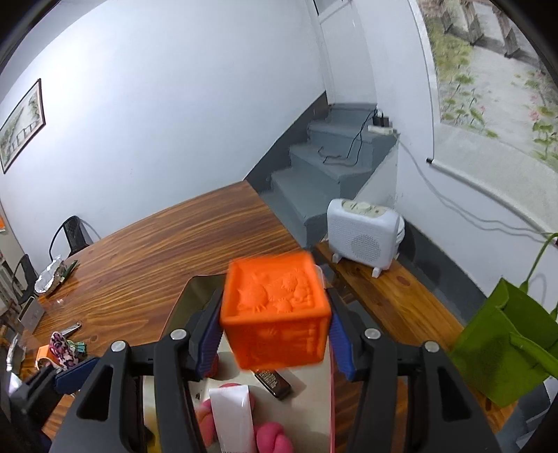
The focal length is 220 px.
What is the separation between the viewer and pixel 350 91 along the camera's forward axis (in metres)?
1.29

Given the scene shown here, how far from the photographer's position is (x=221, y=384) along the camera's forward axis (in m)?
0.20

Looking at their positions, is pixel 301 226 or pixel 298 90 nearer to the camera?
pixel 301 226

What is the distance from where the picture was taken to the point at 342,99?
144.5cm

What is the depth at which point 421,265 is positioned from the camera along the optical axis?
3.602ft

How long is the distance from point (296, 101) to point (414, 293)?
1.73 m

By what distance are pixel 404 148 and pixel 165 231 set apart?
47.78 inches

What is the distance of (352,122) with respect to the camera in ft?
4.57

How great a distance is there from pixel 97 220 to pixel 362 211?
2324mm

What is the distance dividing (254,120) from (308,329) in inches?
72.75

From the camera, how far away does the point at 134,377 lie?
55mm

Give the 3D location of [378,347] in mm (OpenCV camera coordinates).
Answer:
(39, 41, 65)

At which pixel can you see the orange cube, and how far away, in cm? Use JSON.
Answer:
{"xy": [276, 314], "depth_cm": 9.3}

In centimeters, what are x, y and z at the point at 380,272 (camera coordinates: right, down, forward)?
(36.6, 12.0, 66.9)

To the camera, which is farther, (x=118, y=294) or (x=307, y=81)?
(x=307, y=81)

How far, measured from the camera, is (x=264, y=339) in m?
0.10

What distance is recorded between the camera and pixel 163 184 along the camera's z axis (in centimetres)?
169.0

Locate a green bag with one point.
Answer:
(502,348)

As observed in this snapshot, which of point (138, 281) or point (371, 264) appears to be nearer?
point (138, 281)

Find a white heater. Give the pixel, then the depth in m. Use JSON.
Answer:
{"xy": [363, 233], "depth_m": 0.612}
